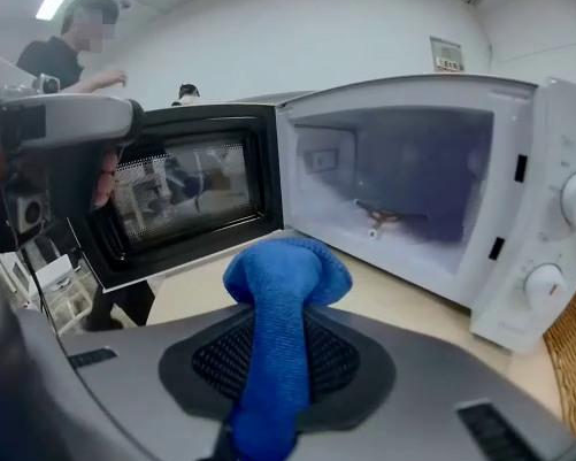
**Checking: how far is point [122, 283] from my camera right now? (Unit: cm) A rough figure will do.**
21 centimetres

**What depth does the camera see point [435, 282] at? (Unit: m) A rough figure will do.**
0.18 metres

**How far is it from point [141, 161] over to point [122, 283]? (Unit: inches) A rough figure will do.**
8 inches

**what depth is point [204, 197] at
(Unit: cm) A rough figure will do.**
27 centimetres

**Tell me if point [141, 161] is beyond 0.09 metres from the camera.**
Yes

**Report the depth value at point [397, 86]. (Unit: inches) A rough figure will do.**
5 inches

